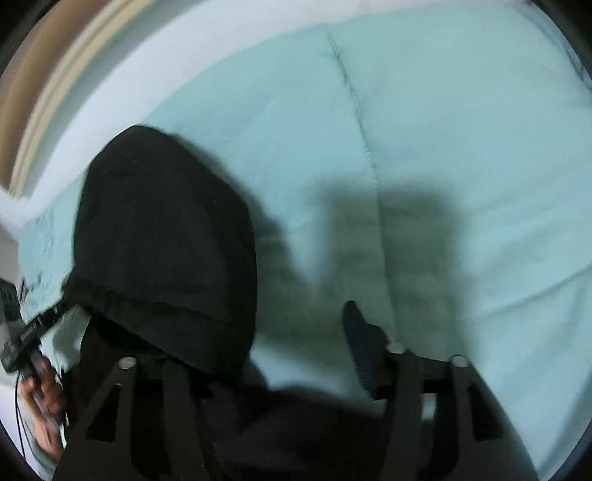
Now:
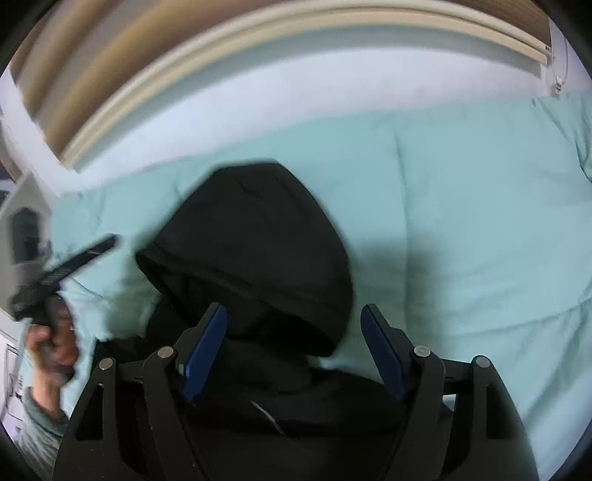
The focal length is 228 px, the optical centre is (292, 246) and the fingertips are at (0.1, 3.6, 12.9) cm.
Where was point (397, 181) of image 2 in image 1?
[348, 104]
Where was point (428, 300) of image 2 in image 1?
[427, 264]
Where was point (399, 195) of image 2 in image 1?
[353, 122]
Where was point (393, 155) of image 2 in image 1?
[336, 74]
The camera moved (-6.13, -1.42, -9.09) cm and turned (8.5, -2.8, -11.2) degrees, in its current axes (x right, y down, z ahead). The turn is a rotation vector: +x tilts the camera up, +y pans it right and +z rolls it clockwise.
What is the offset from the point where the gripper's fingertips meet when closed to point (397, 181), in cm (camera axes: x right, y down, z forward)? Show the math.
In image 1: (348, 104)
Lens distortion: too large to triangulate
Estimated depth ≈ 25.0 cm
Right of the camera ≈ 12.8 cm
Down from the camera ≈ -8.0 cm
Offset = (right, down, depth) − fingertips = (12.8, -8.0, 25.0) − (0.1, 3.6, 12.9) = (12.7, -11.6, 12.1) cm
Is that point where the fingertips would close? no
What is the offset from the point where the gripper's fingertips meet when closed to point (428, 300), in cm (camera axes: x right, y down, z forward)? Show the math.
In image 1: (427, 264)
Lens distortion: too large to triangulate
Estimated depth ≈ 20.3 cm
Right of the camera ≈ 14.2 cm
Down from the camera ≈ 5.7 cm
Offset = (right, down, depth) − fingertips = (14.2, 5.7, 20.3) − (0.1, 3.6, 12.9) = (14.1, 2.1, 7.4) cm
Is that point where the fingertips would close? no
